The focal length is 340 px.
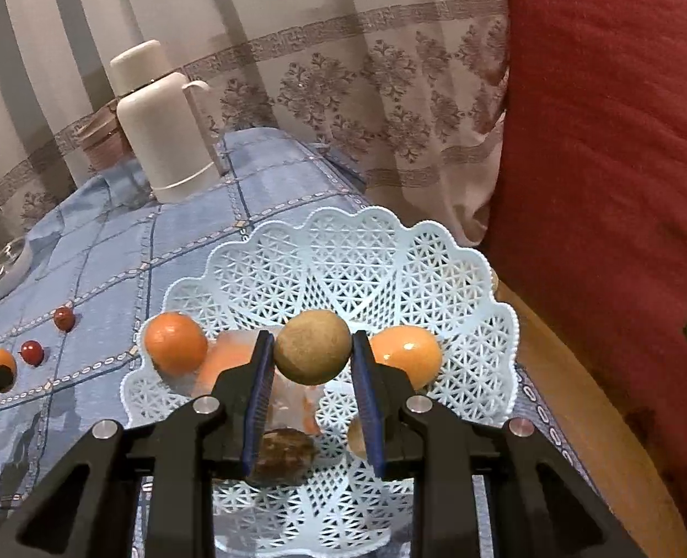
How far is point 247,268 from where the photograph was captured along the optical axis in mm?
243

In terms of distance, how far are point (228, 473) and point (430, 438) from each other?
46mm

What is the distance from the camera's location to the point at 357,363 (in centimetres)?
10.9

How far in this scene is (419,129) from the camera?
0.747 meters

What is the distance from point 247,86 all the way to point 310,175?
372 mm

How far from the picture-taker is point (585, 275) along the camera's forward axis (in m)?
0.747

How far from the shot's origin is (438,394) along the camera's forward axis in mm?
173

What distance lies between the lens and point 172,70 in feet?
1.235

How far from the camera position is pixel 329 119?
2.217 feet

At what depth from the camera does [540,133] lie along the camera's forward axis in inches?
30.00

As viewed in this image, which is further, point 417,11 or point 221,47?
point 417,11

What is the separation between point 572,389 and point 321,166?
2.956 feet

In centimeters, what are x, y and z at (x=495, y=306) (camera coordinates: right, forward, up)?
(7.7, 16.0, -1.5)

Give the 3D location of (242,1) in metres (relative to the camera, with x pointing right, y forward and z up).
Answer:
(-0.186, 0.480, 0.547)

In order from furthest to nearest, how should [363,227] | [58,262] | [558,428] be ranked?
[58,262]
[363,227]
[558,428]

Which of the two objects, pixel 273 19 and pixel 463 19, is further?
pixel 463 19

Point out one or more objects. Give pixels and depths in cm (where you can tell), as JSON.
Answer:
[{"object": "round brown fruit", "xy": [312, 346], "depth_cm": 11.1}, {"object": "pale blue lattice basket", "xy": [369, 254], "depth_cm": 23.7}, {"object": "red cushion", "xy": [633, 116]}]

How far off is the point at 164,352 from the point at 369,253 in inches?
5.87
